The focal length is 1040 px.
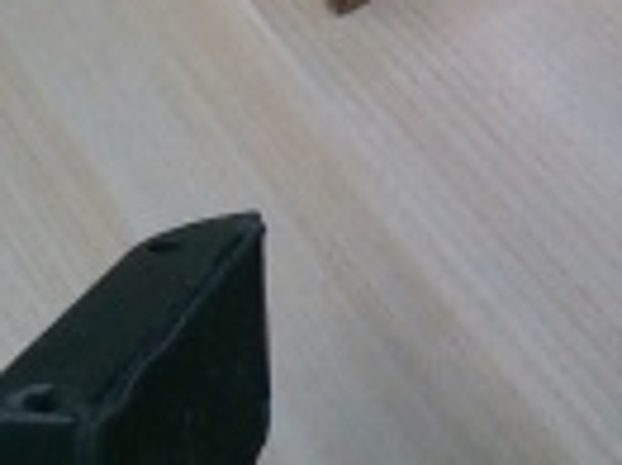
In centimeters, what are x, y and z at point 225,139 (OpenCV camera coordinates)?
(-1.2, -1.4, 16.0)

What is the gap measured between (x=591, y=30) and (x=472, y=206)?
3.5 centimetres

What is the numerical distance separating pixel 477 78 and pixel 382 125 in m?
0.016

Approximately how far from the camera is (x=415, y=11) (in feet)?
0.536

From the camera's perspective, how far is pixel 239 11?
17.2 cm

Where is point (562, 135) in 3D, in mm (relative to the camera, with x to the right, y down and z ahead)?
(36, -14, 146)

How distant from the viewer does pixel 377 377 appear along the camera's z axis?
0.135 metres

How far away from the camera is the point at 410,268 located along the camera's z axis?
0.142 metres

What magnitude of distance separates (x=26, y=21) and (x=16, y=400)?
0.125 meters

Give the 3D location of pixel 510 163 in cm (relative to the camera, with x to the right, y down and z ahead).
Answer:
(2.9, -1.0, 14.6)

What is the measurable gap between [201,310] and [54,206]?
0.281ft

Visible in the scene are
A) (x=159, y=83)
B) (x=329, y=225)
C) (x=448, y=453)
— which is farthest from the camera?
(x=159, y=83)

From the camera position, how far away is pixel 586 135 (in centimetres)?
14.5

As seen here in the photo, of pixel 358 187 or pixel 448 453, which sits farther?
pixel 358 187

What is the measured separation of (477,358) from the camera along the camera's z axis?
13.3cm

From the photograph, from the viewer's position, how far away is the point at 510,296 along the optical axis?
136mm

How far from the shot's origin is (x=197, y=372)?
0.268 ft

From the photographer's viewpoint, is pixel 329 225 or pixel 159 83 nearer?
pixel 329 225

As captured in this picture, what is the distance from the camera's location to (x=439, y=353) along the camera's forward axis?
0.442 ft

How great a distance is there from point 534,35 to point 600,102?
1.7 cm

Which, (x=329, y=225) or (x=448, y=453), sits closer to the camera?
(x=448, y=453)

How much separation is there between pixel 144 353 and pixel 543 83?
95 millimetres

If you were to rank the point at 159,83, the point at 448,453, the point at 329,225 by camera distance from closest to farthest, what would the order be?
the point at 448,453, the point at 329,225, the point at 159,83
